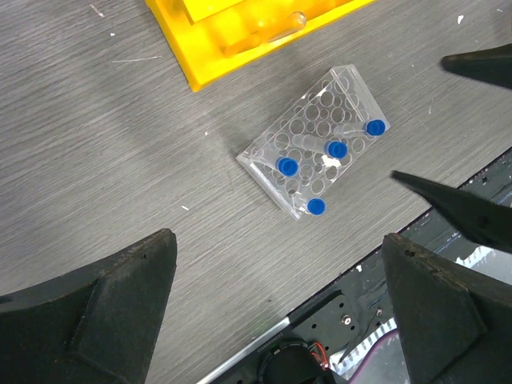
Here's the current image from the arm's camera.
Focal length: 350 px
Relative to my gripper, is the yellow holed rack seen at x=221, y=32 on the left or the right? Left
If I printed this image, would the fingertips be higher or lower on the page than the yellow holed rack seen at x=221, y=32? Lower
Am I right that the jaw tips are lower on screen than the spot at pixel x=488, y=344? No
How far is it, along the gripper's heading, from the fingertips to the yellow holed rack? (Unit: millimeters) 195 mm
